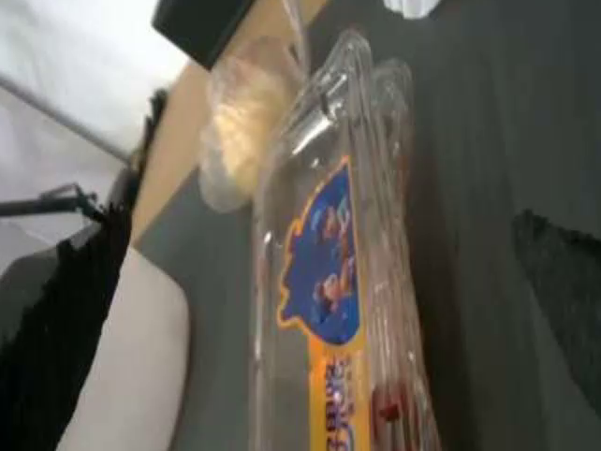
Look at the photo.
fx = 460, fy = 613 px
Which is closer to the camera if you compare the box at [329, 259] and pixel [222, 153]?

The box at [329, 259].

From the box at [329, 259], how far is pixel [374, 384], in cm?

Around 5.7 cm.

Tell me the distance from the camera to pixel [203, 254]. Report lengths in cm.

Around 44.5 cm.

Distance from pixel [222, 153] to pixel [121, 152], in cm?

Around 78.9 cm.

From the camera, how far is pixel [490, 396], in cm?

Around 17.8 cm.

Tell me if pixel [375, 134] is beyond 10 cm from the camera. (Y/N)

Y.

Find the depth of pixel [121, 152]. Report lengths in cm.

Around 105.4 cm.

